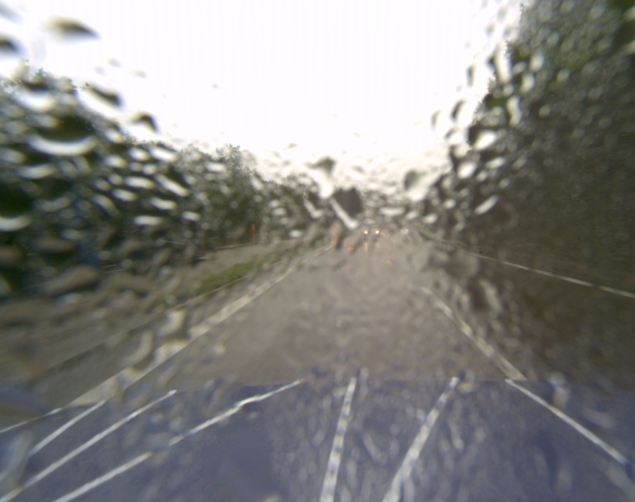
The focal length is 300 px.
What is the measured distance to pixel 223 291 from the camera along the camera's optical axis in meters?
7.90

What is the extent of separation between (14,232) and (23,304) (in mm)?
1876

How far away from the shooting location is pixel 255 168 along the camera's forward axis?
54.7 metres

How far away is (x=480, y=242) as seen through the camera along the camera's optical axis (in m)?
17.5

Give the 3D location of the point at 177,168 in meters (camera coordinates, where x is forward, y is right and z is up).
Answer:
(27.57, -12.02, 7.27)

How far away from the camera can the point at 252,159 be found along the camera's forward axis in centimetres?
5286

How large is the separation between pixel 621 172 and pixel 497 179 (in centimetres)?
984

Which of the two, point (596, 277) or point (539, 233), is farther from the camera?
point (539, 233)

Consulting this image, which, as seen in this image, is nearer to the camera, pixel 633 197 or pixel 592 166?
pixel 633 197

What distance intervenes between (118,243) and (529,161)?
1855 cm

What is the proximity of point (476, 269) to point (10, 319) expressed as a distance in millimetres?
12287

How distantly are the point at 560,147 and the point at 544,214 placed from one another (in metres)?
2.84

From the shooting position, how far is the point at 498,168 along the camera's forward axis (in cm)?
1740

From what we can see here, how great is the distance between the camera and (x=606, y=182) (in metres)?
8.28

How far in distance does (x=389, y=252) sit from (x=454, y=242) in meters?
8.64

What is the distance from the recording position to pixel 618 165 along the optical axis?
7861 mm

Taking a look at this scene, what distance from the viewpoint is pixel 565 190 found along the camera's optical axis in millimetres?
10108

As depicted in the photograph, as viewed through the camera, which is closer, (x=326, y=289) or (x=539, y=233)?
(x=326, y=289)

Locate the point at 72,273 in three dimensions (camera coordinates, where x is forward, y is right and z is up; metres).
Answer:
(10.17, -7.26, -0.60)

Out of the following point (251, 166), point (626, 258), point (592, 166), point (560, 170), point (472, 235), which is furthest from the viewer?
point (251, 166)

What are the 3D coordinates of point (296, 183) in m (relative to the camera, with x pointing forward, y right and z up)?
(80.05, -5.05, 17.99)

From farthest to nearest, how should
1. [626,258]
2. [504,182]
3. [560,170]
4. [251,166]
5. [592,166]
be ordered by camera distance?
[251,166] → [504,182] → [560,170] → [592,166] → [626,258]

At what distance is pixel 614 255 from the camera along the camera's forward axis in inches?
295
